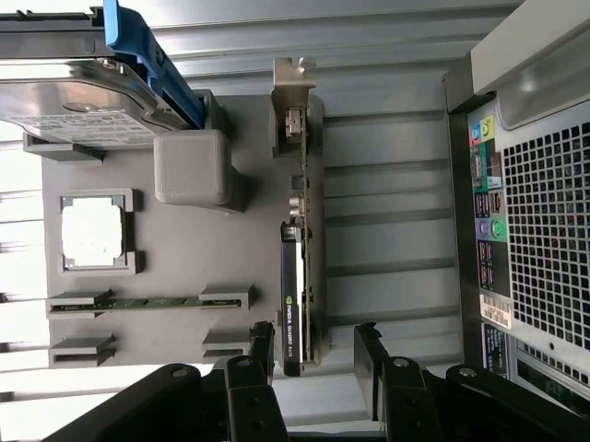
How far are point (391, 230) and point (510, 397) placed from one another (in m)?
0.207

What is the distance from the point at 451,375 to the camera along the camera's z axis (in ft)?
0.323

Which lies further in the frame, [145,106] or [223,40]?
[223,40]

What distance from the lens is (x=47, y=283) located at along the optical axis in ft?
0.918

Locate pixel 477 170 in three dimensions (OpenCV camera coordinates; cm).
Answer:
(13.2, -4.0, 26.1)

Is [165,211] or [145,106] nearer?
[145,106]

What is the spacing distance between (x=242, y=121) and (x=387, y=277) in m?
0.168

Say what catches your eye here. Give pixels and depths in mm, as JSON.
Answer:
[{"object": "gpu", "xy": [299, 222], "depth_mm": 211}, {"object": "computer case", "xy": [535, 183], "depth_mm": 207}, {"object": "hard drive", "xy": [73, 101], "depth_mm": 164}, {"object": "grey parts holder", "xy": [183, 267], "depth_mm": 283}]

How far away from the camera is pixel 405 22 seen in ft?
0.944

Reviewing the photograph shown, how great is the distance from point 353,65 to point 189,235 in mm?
187

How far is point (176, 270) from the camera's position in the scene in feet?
0.927

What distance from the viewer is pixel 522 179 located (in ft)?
0.722

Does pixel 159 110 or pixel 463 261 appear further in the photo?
pixel 463 261

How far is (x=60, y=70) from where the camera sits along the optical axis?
0.446 ft

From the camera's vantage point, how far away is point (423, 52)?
11.34 inches

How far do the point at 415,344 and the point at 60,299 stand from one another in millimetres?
270

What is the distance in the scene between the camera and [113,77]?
5.70 inches

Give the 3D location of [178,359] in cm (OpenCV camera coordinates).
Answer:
(-9.1, 10.5, 28.3)
